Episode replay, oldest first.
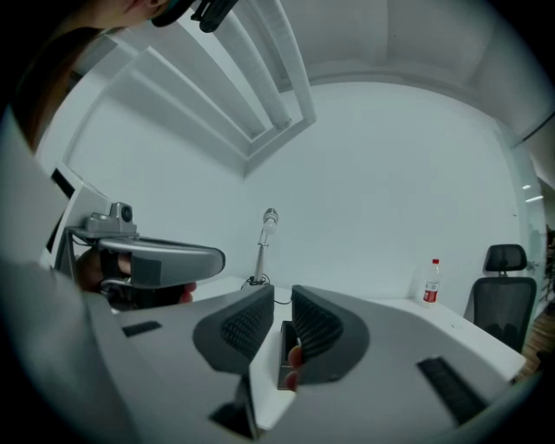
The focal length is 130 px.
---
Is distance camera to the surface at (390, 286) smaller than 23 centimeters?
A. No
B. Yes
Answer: A. No
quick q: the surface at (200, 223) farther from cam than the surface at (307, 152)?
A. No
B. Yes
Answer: A. No
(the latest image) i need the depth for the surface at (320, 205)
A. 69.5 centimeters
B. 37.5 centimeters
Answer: A. 69.5 centimeters
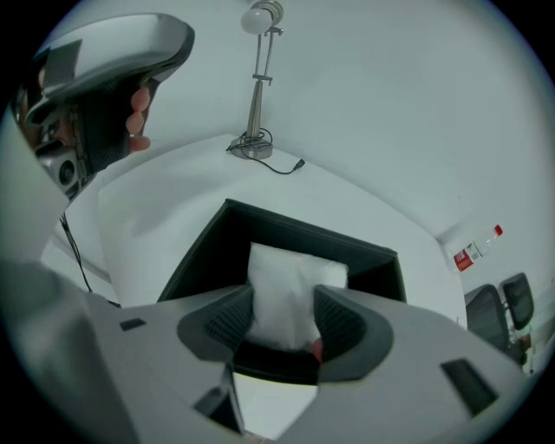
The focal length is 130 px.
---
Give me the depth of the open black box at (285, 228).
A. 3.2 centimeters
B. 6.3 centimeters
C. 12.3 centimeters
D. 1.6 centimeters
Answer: C. 12.3 centimeters
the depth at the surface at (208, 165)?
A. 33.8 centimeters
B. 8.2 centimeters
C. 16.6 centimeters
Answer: A. 33.8 centimeters
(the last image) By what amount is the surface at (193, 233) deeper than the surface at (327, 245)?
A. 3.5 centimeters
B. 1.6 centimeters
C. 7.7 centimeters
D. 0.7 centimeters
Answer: C. 7.7 centimeters
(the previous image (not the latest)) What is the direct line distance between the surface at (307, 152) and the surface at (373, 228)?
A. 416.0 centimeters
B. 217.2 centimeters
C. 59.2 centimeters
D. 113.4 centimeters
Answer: C. 59.2 centimeters
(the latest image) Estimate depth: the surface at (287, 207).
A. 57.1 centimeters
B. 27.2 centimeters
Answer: B. 27.2 centimeters
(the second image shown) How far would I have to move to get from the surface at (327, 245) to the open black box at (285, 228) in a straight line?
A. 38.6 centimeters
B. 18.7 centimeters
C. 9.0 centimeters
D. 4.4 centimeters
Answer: D. 4.4 centimeters
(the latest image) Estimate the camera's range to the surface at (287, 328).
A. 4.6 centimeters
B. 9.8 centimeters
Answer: B. 9.8 centimeters
